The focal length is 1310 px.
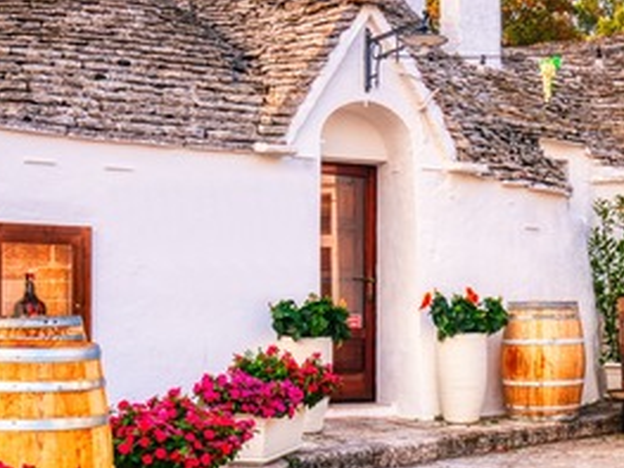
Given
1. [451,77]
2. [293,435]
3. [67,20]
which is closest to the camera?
[293,435]

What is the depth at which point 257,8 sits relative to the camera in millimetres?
13136

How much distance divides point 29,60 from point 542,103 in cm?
661

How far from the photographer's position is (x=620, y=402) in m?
13.0

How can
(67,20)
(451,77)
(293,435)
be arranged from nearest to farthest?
(293,435), (67,20), (451,77)

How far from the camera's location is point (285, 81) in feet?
38.5

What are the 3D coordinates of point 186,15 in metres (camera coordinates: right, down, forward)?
(-1.21, -2.11, 12.59)

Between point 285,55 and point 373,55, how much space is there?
2.66 feet

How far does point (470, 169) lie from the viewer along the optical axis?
39.9ft

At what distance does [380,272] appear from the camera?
12688 mm

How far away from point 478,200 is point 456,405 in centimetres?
198

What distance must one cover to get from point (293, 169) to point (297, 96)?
2.13 ft

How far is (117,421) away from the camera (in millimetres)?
6362

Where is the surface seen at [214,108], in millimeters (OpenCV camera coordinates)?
(-841, -1098, 11402)

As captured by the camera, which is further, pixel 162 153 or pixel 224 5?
pixel 224 5

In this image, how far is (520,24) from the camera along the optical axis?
105ft

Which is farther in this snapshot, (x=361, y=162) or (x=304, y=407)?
(x=361, y=162)

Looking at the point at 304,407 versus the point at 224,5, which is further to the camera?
the point at 224,5

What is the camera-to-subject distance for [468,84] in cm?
1442

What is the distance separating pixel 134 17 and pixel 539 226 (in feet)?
14.6

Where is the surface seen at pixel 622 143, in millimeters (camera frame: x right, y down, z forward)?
(3734, -1080, 15460)

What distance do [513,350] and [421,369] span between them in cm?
86

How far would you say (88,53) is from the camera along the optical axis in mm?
11248
